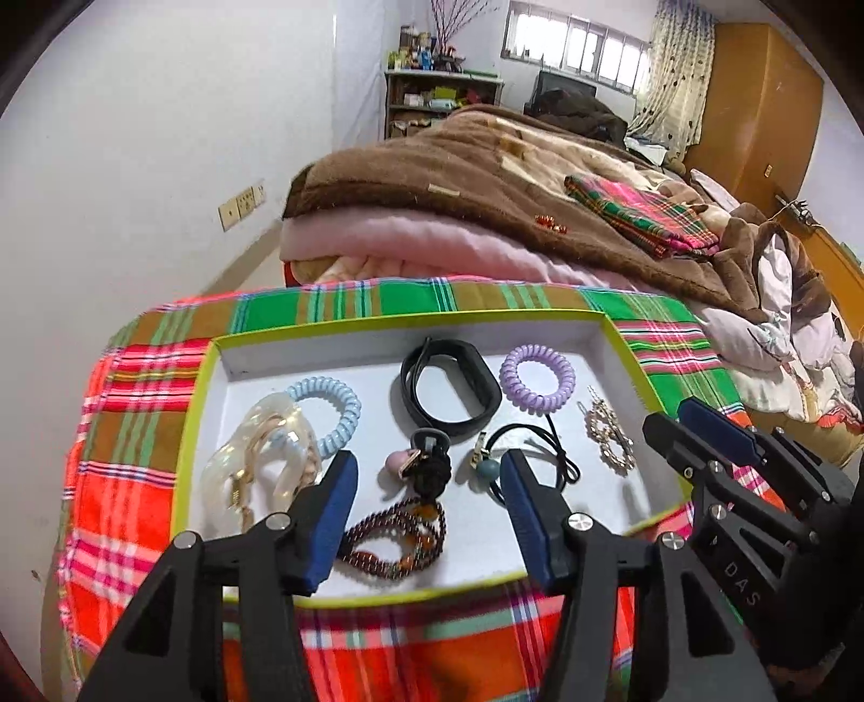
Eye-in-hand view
the black wristband near [481, 381] real width (mm)	56
farther target (the plaid cloth near [439, 649], the black wristband near [481, 381])	black wristband
